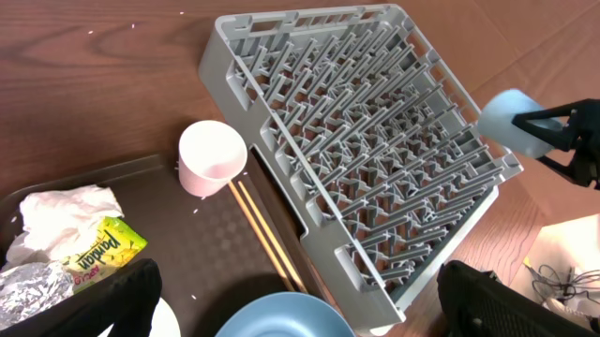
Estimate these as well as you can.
<question>How far do I need to slide sideways to line up with the pale pink cup (meters)? Round it.</question>
<answer>0.11 meters left</answer>
<question>distance gripper fingertips→the blue plate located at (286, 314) (meters)? Round it.</question>
<answer>~0.31 meters</answer>
<question>What's the forward offset of the pale pink cup from the fingertips along the tool axis (meters)? Round it.</question>
<answer>~0.28 meters</answer>
